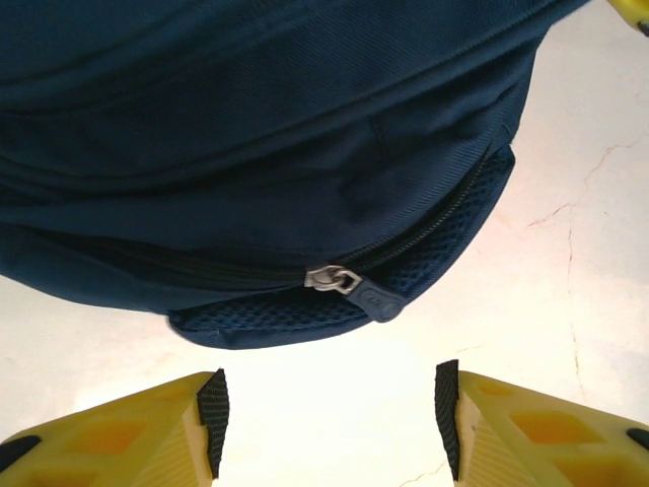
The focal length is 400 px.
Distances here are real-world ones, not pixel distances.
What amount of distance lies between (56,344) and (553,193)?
0.910 feet

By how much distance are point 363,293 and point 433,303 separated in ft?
0.295

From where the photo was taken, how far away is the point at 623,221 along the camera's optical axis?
27.6 cm

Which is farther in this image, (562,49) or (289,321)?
(562,49)

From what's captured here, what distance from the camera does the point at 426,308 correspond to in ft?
0.733

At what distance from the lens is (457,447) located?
0.081 m

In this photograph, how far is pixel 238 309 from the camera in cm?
14.7

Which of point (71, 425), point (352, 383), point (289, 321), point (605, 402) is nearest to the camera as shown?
point (71, 425)

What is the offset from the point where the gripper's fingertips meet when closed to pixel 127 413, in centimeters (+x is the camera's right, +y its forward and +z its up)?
(-3.7, -2.2, 0.4)

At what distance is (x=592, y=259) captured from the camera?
0.882ft

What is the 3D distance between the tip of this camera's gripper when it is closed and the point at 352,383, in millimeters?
125

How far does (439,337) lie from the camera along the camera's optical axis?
229 millimetres

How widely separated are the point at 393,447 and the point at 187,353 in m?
0.131

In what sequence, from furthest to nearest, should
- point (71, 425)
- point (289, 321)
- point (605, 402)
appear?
point (605, 402) → point (289, 321) → point (71, 425)

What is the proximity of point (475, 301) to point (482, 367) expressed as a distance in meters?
0.043

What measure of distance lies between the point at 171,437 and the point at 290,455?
158 millimetres

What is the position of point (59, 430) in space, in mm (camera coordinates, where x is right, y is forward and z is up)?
(-44, 66, -31)

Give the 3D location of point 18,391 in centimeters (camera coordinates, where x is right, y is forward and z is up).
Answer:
(-12.2, 15.7, -5.9)

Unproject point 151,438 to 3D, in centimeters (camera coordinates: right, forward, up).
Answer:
(-2.8, 6.3, -3.1)

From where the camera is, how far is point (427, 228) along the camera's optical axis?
0.149m

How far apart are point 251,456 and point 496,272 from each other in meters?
0.170

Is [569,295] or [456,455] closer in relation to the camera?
[456,455]

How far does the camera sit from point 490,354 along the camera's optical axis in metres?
0.244

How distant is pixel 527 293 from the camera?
0.251m

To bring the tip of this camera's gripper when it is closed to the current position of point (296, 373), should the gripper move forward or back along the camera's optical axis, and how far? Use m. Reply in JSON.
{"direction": "forward", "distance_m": 0.106}

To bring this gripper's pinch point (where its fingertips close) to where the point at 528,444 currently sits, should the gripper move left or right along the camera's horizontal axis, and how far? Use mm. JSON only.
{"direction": "right", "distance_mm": 29}
